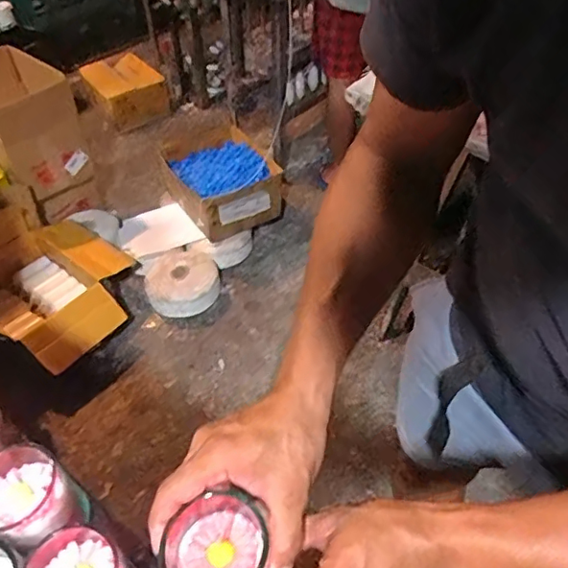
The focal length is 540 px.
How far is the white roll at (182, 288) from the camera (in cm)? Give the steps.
Edges: (143, 284), (220, 284)
Real span: about 23.7 cm
Span in the image = 220 - 143 = 77 px
Depth = focal length * real span / span in the image = 540 * 23.7 / 77 = 166.2 cm
